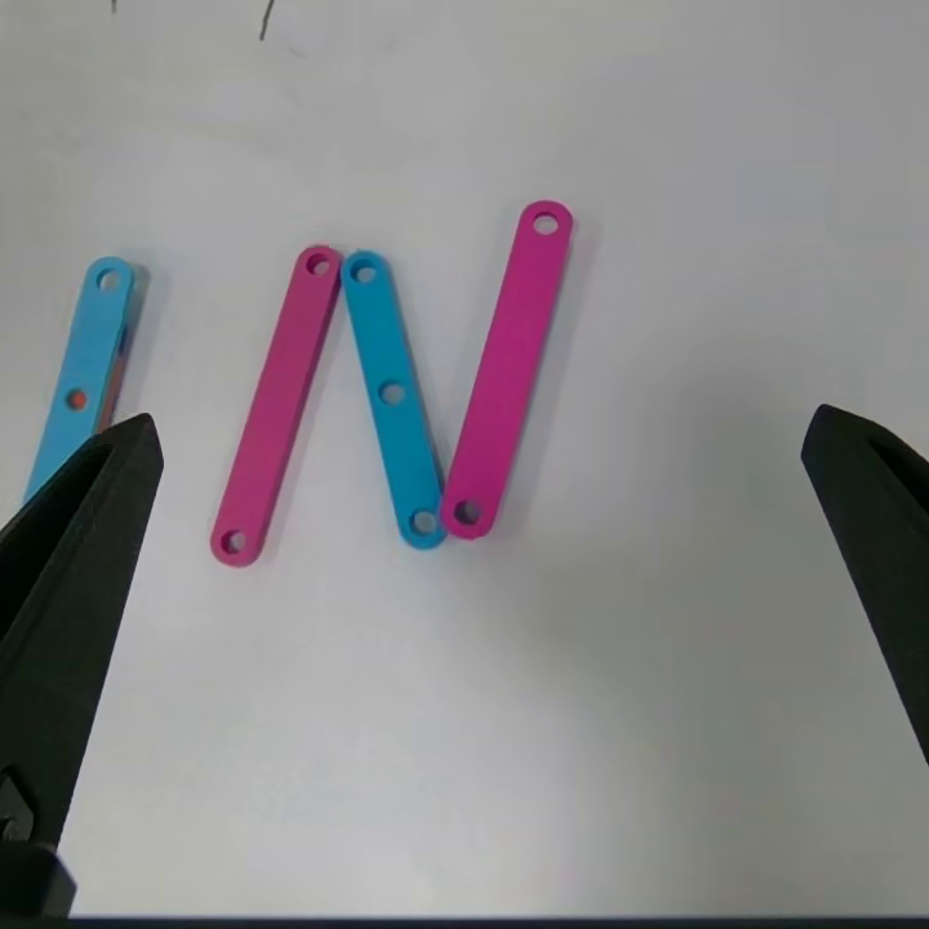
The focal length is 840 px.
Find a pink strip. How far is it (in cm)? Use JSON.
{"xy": [311, 294], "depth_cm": 32.3}
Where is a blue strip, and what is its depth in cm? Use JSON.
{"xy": [374, 307], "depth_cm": 31.7}
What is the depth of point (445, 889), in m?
0.268
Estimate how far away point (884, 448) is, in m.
0.109
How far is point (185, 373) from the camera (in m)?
0.329
